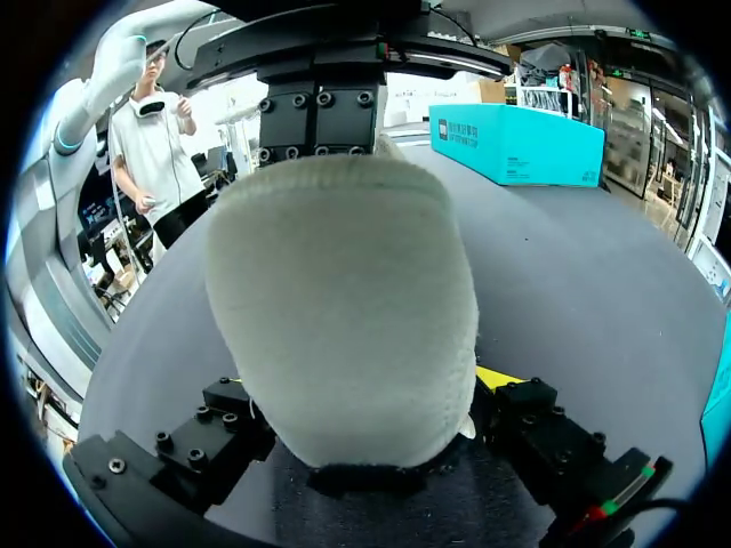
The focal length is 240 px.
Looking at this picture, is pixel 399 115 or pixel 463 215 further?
pixel 399 115

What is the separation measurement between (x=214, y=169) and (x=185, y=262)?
219.8 centimetres

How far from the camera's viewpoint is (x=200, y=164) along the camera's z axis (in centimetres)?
297.0

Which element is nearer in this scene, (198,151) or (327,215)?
(327,215)

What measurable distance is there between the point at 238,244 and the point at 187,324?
22.1cm

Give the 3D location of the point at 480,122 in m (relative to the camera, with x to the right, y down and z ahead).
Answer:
(0.175, -0.280, 0.330)

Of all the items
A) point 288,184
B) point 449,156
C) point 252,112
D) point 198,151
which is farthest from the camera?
point 198,151

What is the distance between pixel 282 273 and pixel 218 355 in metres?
0.16

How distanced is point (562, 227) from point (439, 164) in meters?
0.31

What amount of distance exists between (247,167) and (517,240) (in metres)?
2.21

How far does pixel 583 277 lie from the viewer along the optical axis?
162mm

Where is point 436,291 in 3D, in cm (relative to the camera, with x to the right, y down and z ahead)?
(1.1, 0.2, 4.7)

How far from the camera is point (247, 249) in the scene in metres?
0.04

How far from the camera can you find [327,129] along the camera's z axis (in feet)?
0.24

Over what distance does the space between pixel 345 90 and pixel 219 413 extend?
0.12 meters

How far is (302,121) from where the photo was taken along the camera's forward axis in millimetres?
69

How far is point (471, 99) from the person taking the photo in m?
2.04

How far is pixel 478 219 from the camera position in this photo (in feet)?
0.84

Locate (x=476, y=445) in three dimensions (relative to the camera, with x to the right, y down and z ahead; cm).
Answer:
(4.5, 7.7, 8.6)

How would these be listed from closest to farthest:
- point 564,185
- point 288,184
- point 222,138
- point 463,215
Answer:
point 288,184, point 463,215, point 564,185, point 222,138

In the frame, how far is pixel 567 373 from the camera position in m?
0.11

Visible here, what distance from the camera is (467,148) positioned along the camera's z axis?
41.2 cm

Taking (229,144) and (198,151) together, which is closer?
(229,144)
